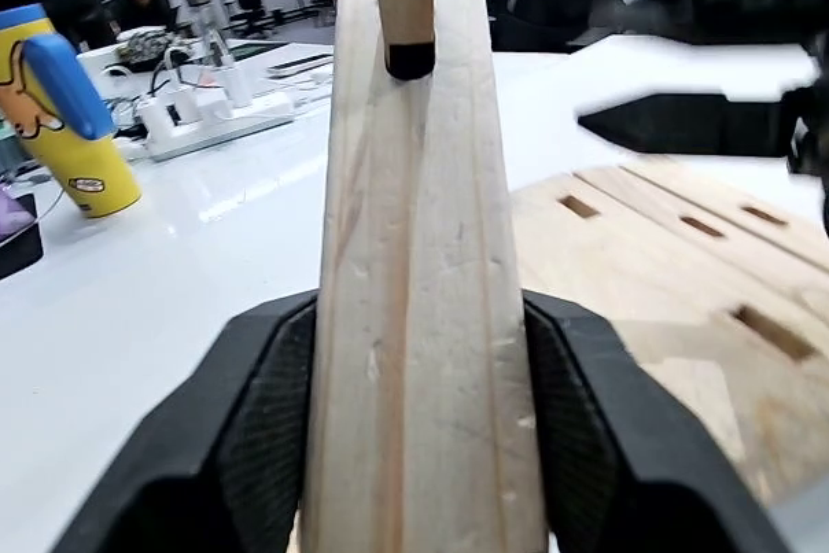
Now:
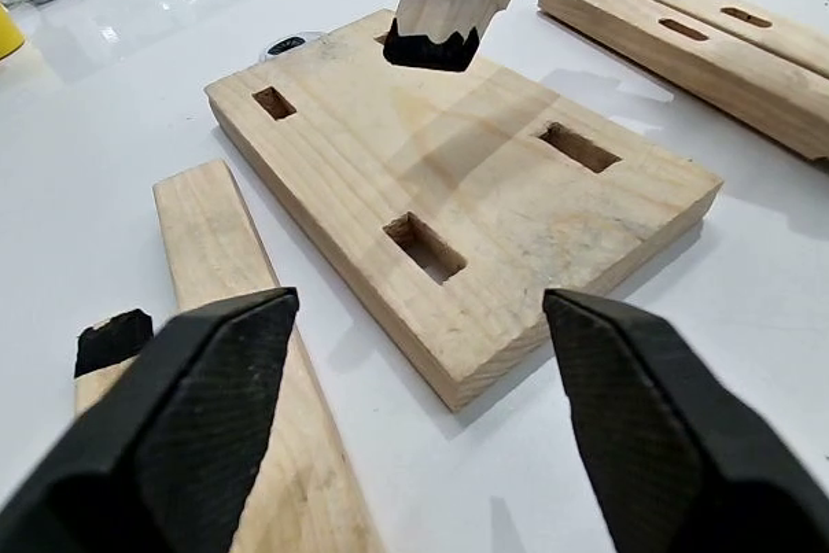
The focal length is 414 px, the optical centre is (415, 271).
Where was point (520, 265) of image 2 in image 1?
hidden
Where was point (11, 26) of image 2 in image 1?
[133, 184]
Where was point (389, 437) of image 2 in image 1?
out of view
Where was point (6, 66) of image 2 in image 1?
[124, 215]
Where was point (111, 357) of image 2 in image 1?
hidden
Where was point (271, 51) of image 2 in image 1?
hidden
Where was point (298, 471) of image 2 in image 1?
out of view
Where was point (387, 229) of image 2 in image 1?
hidden
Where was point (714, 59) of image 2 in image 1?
[734, 260]
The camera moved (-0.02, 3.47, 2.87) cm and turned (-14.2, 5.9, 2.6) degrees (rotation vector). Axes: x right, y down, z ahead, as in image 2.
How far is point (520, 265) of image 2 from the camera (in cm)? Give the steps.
Match in image 1: hidden, so can't triangulate
Estimated depth ≈ 14.5 cm
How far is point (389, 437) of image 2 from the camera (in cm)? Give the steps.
Match in image 1: out of view, so can't triangulate
Estimated depth ≈ 13.7 cm
